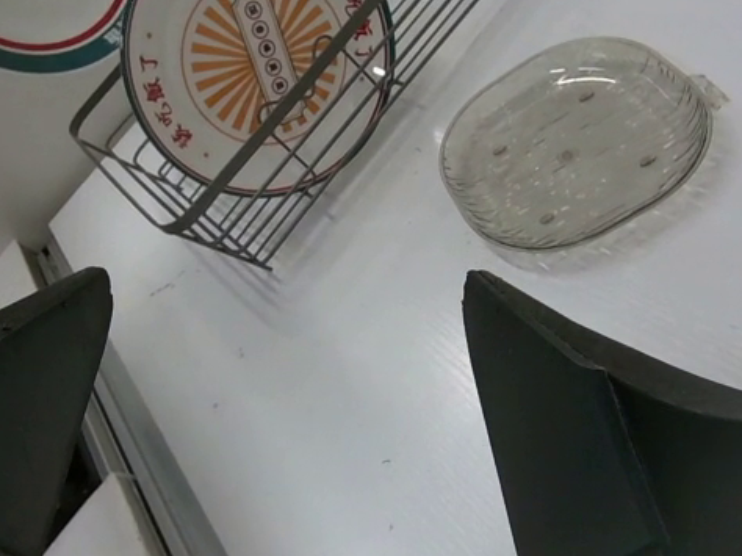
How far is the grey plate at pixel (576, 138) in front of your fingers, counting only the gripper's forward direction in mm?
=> About 193 mm along the axis.
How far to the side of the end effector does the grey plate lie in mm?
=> For the grey plate: 169 mm right.
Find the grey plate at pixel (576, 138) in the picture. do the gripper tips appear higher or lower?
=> In the picture, the gripper tips appear lower than the grey plate at pixel (576, 138).
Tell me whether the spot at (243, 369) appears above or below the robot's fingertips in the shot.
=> The spot at (243, 369) appears below the robot's fingertips in the shot.
